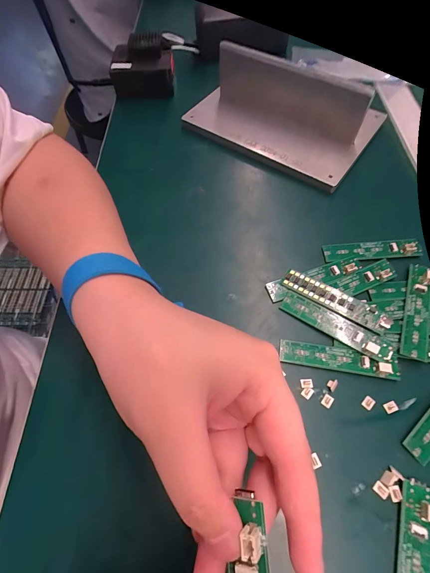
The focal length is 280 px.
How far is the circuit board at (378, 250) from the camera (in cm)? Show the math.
Opposite edges: (323, 254), (421, 247)
Actual size ≈ 8.6 cm
Size in pixels = sqrt((421 - 323)^2 + (254 - 247)^2) = 98 px
Distance = focal length * actual size / size in pixels = 280 * 8.6 / 98 = 24.6 cm
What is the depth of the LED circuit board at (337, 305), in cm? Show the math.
Opposite edges: (285, 276), (390, 327)
Actual size ≈ 9.2 cm
Size in pixels = sqrt((390 - 285)^2 + (327 - 276)^2) = 117 px
Distance = focal length * actual size / size in pixels = 280 * 9.2 / 117 = 22.0 cm
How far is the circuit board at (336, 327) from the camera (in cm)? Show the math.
Opposite edges: (284, 298), (394, 356)
Actual size ≈ 9.4 cm
Size in pixels = sqrt((394 - 284)^2 + (356 - 298)^2) = 124 px
Distance = focal length * actual size / size in pixels = 280 * 9.4 / 124 = 21.2 cm
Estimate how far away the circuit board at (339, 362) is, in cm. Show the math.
Opposite edges: (279, 349), (399, 368)
Actual size ≈ 8.7 cm
Size in pixels = sqrt((399 - 279)^2 + (368 - 349)^2) = 121 px
Distance = focal length * actual size / size in pixels = 280 * 8.7 / 121 = 20.1 cm
